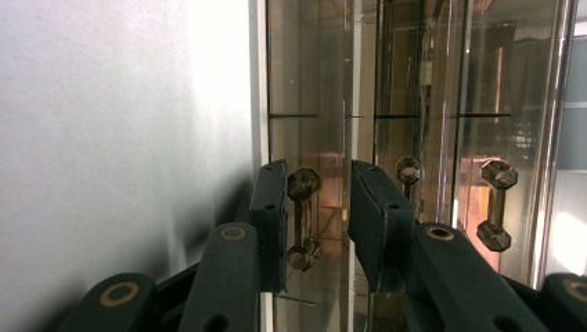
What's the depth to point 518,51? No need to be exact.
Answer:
Approx. 11cm.
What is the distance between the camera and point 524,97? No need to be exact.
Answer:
Approx. 11cm.
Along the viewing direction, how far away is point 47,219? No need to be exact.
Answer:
Approx. 5cm.
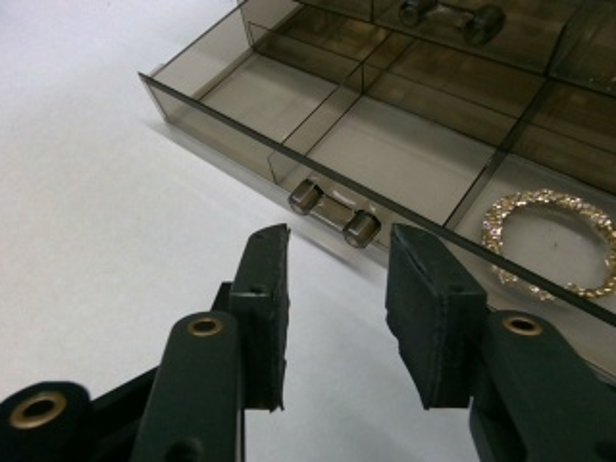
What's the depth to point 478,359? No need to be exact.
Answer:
Approx. 7cm.
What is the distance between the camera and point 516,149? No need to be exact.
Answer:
Approx. 17cm.
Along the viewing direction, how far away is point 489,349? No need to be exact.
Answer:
Approx. 7cm.
